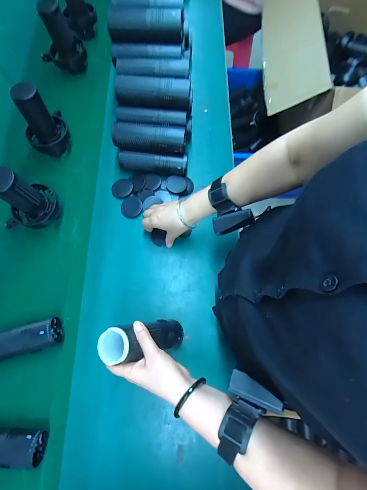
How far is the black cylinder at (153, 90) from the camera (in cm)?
56.3
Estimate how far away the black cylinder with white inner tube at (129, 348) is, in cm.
43.6
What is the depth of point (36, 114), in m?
0.559
